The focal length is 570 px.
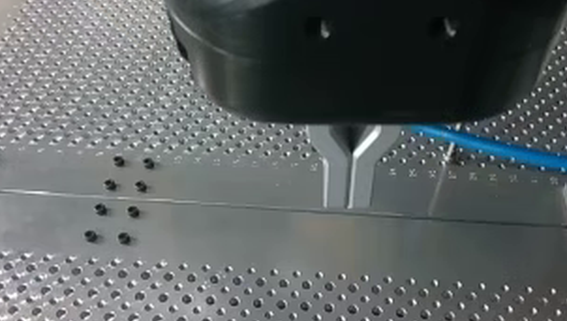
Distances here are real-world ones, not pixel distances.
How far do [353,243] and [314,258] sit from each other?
0.040 meters

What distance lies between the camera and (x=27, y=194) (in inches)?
22.03

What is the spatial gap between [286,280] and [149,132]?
0.231 metres

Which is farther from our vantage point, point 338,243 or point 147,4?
point 147,4

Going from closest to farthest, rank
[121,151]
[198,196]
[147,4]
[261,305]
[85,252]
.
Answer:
[261,305]
[85,252]
[198,196]
[121,151]
[147,4]

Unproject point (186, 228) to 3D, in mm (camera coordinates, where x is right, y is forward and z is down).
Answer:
(-89, 530, 63)

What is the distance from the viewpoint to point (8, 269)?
1.665ft

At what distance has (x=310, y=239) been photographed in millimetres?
520

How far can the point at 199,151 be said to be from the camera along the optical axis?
59.4 cm

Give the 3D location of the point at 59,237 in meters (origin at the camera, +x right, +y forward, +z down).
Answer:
(-0.203, 0.526, 0.070)

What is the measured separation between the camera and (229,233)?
52.5 cm

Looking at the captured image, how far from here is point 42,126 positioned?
0.618 metres

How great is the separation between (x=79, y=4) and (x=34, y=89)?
0.165m

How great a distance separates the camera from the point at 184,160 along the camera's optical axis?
58.5 centimetres

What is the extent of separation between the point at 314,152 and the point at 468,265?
7.43 inches

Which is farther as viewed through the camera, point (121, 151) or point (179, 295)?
point (121, 151)

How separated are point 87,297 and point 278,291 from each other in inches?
6.32

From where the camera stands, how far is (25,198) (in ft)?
1.822

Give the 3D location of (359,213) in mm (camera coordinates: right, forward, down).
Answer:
(72, 538, 50)

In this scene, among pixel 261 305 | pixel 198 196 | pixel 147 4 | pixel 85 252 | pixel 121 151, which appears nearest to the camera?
pixel 261 305

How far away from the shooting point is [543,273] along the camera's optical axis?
0.493 meters

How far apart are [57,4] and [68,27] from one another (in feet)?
0.183

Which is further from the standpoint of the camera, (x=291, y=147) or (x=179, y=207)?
(x=291, y=147)
